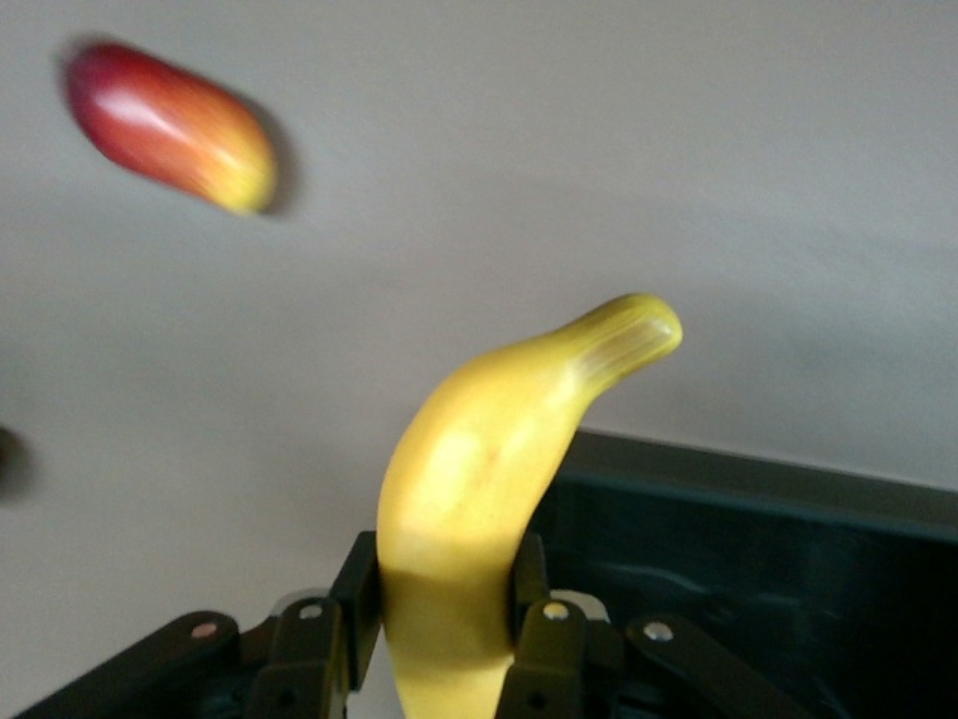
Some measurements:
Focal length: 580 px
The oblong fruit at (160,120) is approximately 61 millimetres in width.
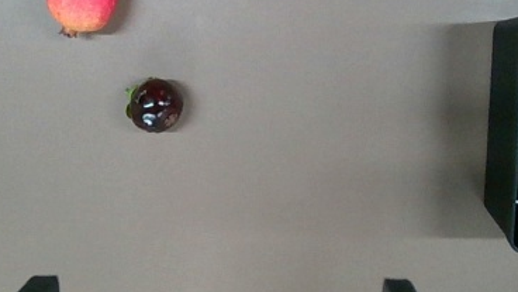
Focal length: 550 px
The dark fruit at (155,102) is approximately 59 millimetres in width.
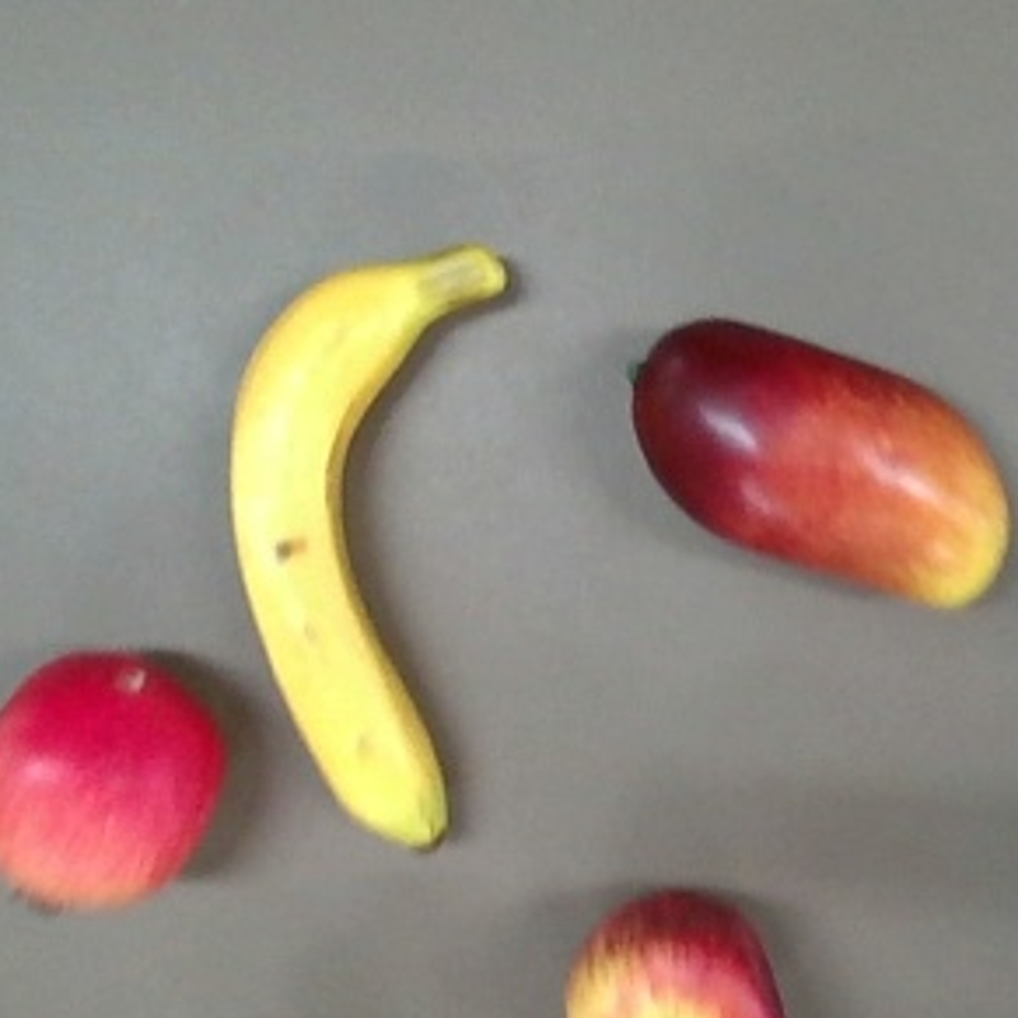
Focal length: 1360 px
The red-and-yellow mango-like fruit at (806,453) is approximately 60 millimetres in width.
